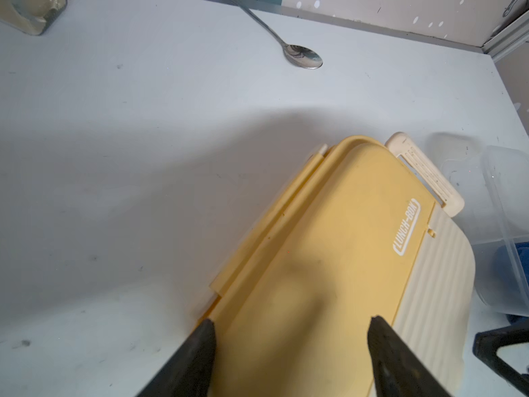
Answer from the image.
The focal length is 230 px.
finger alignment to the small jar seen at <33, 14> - 181 millimetres left, 124 millimetres up
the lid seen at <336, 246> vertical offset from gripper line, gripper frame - 12 millimetres up
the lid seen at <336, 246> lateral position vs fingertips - 25 millimetres right
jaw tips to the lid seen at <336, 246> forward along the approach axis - 36 millimetres
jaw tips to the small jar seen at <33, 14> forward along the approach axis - 136 millimetres
